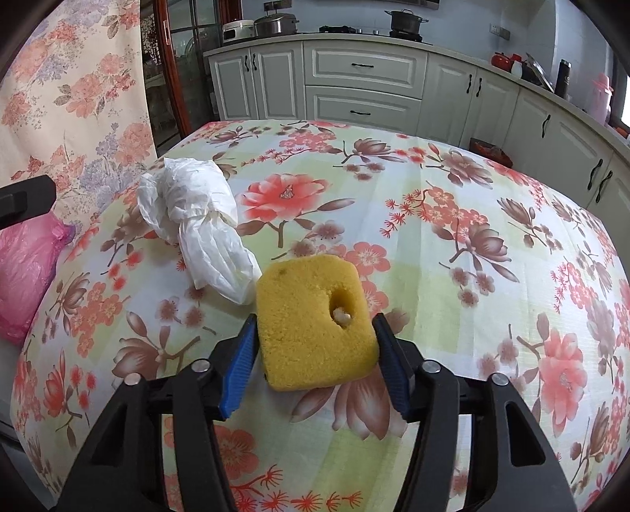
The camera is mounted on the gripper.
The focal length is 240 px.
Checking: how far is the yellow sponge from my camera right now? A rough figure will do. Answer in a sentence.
It's about 4 inches away.
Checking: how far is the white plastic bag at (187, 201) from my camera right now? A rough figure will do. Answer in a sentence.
It's about 6 inches away.
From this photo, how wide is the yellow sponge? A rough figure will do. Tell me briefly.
Just about 2 inches.
